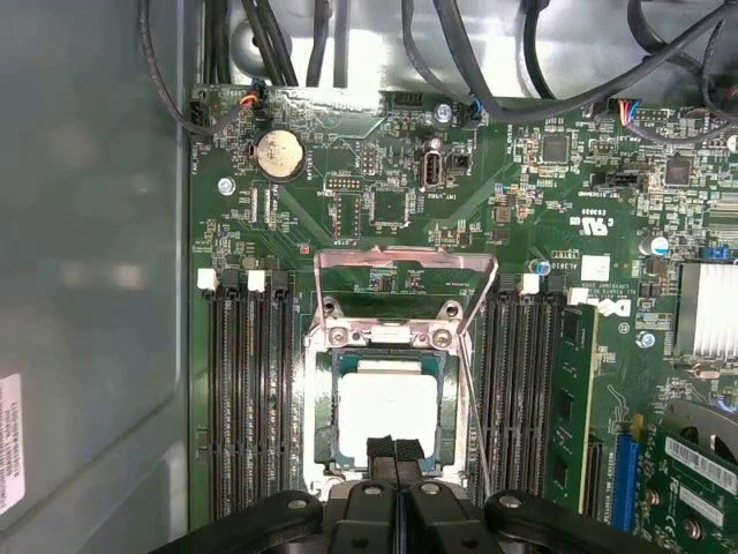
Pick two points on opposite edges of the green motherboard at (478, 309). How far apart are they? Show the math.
Actual span ~ 22.8 cm
Edges: (190, 307), (678, 311)
Apparent span = sqrt((678 - 190)**2 + (311 - 307)**2) = 488 px
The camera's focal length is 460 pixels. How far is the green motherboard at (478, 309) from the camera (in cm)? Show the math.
Distance = focal length * actual span / apparent span = 460 * 22.8 / 488 = 21.5 cm
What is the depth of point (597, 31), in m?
0.217
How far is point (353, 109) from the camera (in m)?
0.203
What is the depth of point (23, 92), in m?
0.100
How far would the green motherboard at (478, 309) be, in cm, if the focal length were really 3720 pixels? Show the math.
Distance = focal length * actual span / apparent span = 3720 * 22.8 / 488 = 173.8 cm
